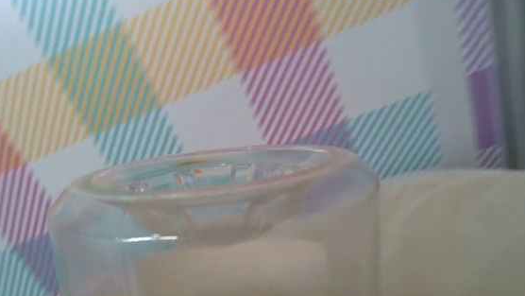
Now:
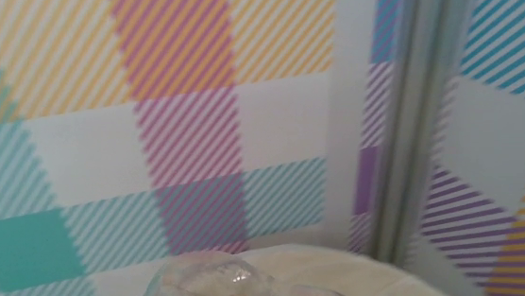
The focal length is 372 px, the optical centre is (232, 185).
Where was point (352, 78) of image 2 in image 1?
[438, 3]
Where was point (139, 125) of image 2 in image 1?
[247, 92]
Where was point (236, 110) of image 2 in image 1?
[328, 62]
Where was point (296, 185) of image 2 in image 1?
[404, 126]
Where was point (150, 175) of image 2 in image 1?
[263, 137]
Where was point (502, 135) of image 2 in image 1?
out of view
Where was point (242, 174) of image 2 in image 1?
[346, 122]
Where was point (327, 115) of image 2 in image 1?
[420, 47]
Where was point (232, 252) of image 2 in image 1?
hidden
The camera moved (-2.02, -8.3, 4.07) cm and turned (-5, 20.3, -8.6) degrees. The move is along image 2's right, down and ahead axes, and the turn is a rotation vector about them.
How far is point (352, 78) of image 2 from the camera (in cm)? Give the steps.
Match in image 1: (438, 3)
Lens distortion: small
Without the rotation = (438, 3) rotated by (5, -20.3, 8.6) degrees = (318, 9)
Disparity in y = 9 − 78 = -69 px
Pixels from centre = 9 − 185 = -176 px
Depth = (focal length × move down − pixels from centre × move ahead) / disparity = (372 × (-8.3) − (-176) × 4.07) / (-69) = (-3087.6 − (-716.32)) / (-69) = -2371.28 / (-69) = 34.4 cm
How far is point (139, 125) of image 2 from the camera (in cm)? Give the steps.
Match in image 1: (247, 92)
Lens distortion: small
Without the rotation = (247, 92) rotated by (5, -20.3, 8.6) degrees = (128, 45)
Disparity in y = 45 − 125 = -80 px
Pixels from centre = 45 − 185 = -140 px
Depth = (focal length × move down − pixels from centre × move ahead) / disparity = (372 × (-8.3) − (-140) × 4.07) / (-80) = (-3087.6 − (-569.8)) / (-80) = -2517.8 / (-80) = 31.5 cm
